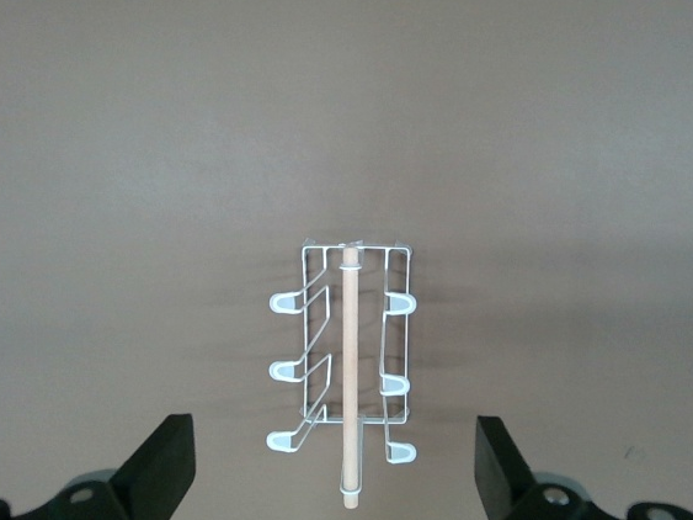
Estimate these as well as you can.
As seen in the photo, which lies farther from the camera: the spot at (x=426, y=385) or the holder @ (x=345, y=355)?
It would be the spot at (x=426, y=385).
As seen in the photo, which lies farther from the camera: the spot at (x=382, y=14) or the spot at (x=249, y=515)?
It would be the spot at (x=249, y=515).
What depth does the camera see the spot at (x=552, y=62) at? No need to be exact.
That's 557mm.
